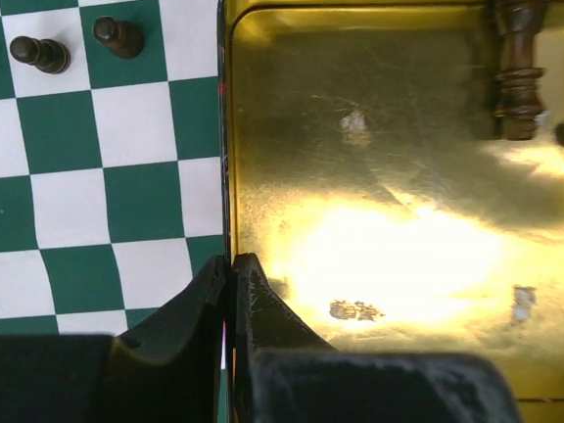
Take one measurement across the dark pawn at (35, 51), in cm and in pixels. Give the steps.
Physical size ≈ 2.6 cm
Edge pixels: (10, 43), (69, 63)
Apparent size = √((69 - 10)² + (63 - 43)²) = 62 px
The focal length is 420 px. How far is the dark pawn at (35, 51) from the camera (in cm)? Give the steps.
Depth = focal length · physical size / apparent size = 420 · 2.6 / 62 = 17.6 cm
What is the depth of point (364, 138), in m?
0.18
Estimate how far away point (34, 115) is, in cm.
19.9
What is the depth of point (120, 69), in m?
0.19
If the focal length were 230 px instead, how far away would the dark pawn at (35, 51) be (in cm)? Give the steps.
Depth = focal length · physical size / apparent size = 230 · 2.6 / 62 = 9.6 cm
